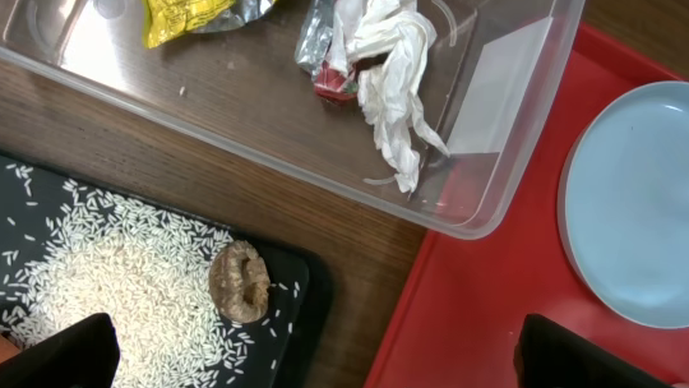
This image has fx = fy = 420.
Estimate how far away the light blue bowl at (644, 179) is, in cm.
32.3
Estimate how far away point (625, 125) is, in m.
0.32
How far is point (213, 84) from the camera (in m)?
0.28
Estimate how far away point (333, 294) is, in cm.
29.2
